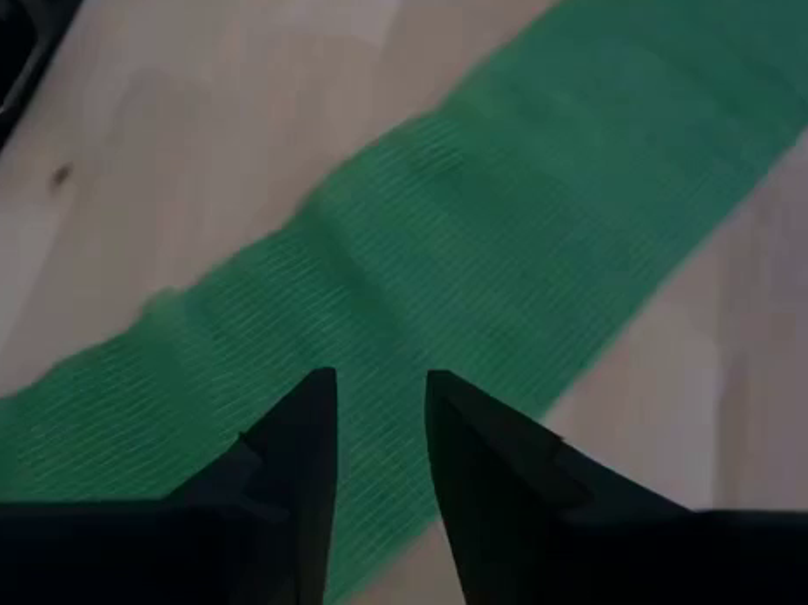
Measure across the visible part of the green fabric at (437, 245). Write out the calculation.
True size ≈ 9.8 cm
Edges: (369, 148), (549, 403)
Apparent size = √((549 − 369)² + (403 − 148)²) = 312 px
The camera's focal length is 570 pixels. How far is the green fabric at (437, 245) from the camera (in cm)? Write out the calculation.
Distance = focal length × true size ÷ apparent size = 570 × 9.8 ÷ 312 = 17.9 cm
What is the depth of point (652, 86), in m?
0.208
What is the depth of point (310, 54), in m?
0.211
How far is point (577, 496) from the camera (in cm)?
6.1
